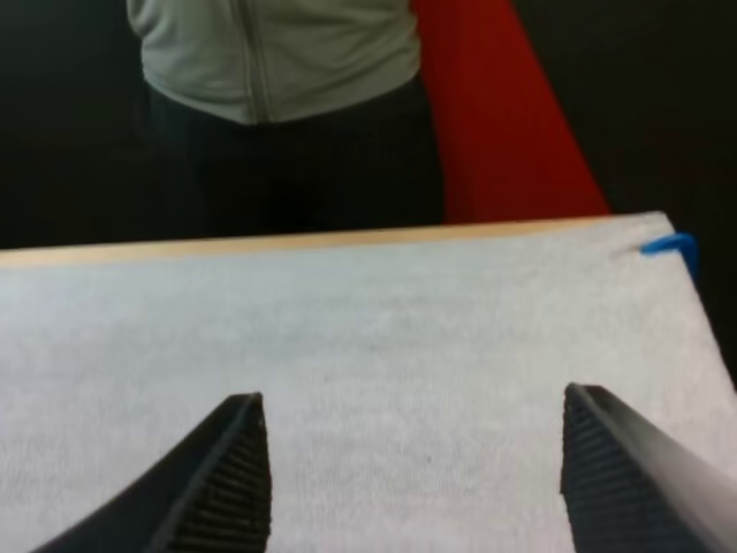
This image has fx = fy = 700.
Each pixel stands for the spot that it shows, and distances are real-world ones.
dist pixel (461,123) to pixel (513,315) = 38.4 cm
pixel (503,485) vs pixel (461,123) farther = Pixel (461,123)
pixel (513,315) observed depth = 64.1 cm
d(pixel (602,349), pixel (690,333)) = 7.3 cm
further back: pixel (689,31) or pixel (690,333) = Pixel (689,31)
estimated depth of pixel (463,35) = 87.2 cm
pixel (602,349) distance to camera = 58.6 cm
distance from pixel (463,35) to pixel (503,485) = 59.2 cm
